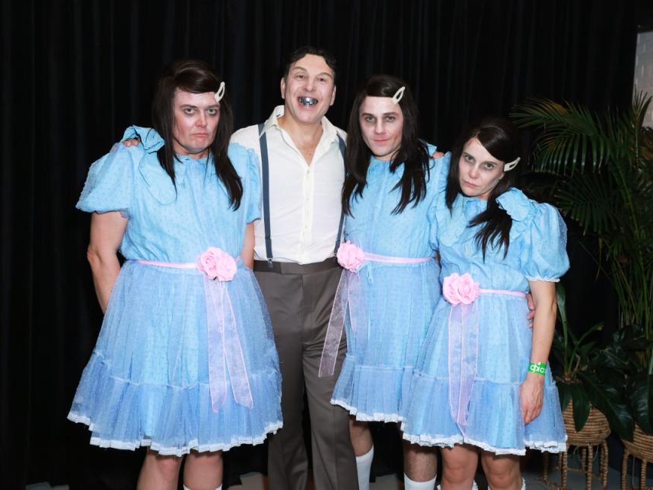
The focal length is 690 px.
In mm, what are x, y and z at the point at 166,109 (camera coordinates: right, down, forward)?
(-497, -420, 2158)

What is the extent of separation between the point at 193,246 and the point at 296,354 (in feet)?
2.14

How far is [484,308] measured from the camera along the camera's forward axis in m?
2.24

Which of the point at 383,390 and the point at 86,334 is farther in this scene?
the point at 86,334

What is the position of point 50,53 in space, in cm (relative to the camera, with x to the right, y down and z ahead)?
(-115, -80, 291)

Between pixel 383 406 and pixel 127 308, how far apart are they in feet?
3.07

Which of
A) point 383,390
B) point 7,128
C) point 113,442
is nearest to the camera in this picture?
point 113,442

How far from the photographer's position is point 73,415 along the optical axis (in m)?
2.16

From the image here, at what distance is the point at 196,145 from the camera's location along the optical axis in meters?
2.17

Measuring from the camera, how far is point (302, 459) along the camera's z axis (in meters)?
2.69

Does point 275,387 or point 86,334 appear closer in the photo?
point 275,387

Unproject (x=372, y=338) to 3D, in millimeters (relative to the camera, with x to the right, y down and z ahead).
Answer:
(163, 333, 2457)

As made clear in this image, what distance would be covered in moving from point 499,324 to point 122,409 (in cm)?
120

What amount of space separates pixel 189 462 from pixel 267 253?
767mm

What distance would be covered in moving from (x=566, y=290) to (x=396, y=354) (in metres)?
1.98

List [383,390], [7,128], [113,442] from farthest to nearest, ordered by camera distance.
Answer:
[7,128] → [383,390] → [113,442]

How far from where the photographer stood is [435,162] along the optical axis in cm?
254

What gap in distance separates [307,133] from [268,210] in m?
0.33

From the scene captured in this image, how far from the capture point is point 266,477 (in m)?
3.57

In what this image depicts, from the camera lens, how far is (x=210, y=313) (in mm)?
2153

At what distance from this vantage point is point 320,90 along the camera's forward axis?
254 cm

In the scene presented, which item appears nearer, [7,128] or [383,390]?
[383,390]

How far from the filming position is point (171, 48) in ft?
10.2
